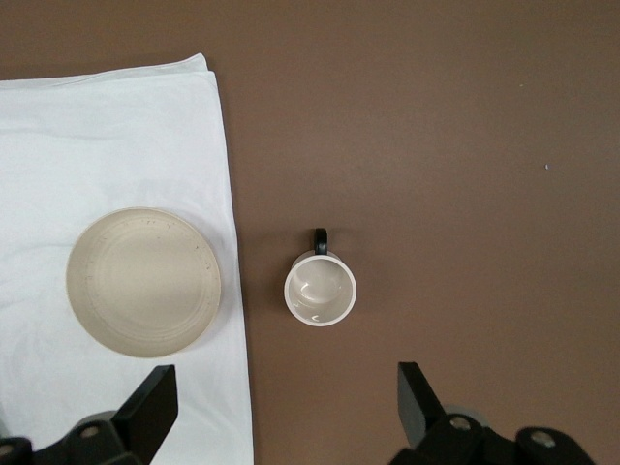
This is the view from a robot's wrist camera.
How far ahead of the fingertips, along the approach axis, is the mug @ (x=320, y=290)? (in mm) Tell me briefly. 409 millimetres more.
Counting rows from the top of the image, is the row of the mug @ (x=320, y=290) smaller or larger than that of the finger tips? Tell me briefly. The row number is smaller for the mug @ (x=320, y=290).
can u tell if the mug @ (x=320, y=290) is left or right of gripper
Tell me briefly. For the mug @ (x=320, y=290), it's right.
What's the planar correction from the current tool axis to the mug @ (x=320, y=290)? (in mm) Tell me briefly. Move the gripper 26 millimetres right and 74 millimetres down.
